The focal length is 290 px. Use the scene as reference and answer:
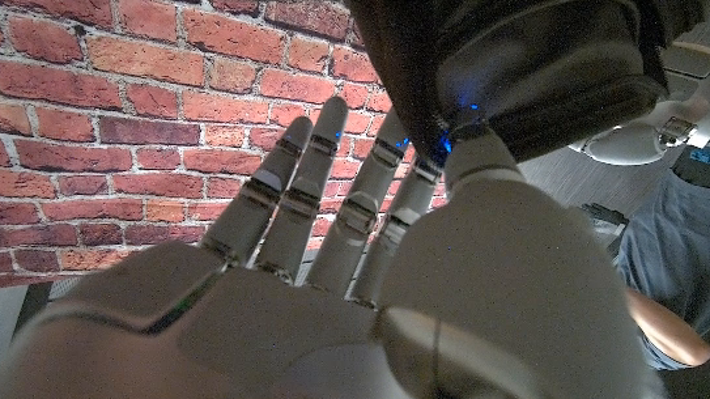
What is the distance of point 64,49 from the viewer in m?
0.502

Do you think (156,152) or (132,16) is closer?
(132,16)

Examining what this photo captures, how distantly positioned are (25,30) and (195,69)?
247 mm

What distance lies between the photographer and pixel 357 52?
70.5 cm

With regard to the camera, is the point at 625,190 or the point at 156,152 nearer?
the point at 156,152

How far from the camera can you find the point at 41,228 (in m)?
0.643

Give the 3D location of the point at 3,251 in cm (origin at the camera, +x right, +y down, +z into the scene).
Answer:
(-82.0, 11.3, 63.8)

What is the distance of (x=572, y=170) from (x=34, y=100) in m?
2.317

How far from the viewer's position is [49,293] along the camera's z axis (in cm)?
124.5

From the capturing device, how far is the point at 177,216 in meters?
0.748

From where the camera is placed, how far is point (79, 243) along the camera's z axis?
2.267ft

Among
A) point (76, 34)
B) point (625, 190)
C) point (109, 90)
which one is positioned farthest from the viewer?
point (625, 190)

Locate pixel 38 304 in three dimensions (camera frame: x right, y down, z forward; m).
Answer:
(-1.399, 0.428, 1.202)

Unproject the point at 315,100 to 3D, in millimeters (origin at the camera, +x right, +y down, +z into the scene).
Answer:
(-98, -224, 730)

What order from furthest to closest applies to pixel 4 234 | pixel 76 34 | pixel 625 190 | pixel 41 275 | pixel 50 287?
pixel 625 190, pixel 50 287, pixel 41 275, pixel 4 234, pixel 76 34

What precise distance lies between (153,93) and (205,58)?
125 millimetres

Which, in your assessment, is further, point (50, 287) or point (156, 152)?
point (50, 287)

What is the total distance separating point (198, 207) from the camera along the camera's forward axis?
2.479 feet

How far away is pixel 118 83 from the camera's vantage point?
553mm

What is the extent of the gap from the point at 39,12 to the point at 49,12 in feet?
0.041

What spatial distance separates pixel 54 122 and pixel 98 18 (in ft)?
0.692

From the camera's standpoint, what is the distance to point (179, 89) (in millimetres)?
598

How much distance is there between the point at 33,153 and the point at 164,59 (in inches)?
12.58
